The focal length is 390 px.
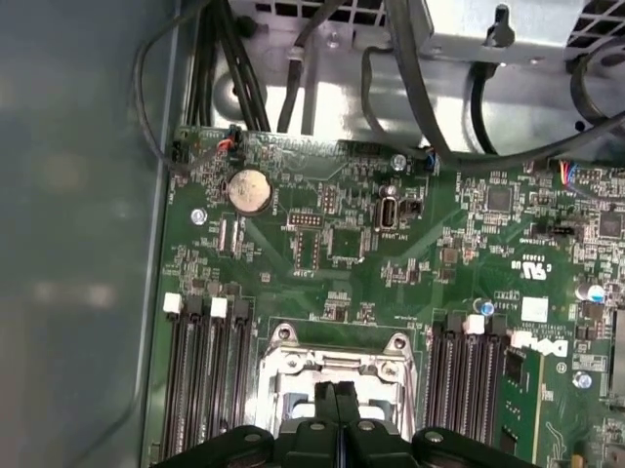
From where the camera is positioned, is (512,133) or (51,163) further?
(512,133)

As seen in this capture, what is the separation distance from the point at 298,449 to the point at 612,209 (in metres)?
0.197

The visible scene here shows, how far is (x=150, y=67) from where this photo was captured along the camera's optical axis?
0.530 ft

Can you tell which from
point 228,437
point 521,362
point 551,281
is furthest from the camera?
point 551,281

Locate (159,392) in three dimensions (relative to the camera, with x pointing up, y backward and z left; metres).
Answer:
(-0.073, -0.184, 0.073)

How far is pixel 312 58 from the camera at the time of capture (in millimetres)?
206

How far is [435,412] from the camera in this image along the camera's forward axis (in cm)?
18.6

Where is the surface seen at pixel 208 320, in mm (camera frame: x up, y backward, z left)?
(-38, -181, 48)

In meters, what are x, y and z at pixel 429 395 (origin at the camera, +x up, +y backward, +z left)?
(-0.076, -0.186, -0.057)

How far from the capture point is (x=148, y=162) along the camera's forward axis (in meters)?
0.171

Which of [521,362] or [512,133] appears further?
[512,133]

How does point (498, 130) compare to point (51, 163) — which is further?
point (498, 130)

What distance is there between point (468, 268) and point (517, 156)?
0.059 meters

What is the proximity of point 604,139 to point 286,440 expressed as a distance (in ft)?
0.727

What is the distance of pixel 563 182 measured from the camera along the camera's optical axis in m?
0.176

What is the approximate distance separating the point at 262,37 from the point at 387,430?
198mm

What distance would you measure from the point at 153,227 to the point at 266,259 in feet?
0.180

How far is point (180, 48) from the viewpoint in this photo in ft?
0.632

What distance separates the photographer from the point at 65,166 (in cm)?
11.1

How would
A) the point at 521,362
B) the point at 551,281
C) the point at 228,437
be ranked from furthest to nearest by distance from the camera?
the point at 551,281, the point at 521,362, the point at 228,437

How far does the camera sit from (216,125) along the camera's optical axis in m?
0.207

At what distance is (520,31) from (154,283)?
0.572 feet

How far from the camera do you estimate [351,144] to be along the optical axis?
0.192 metres
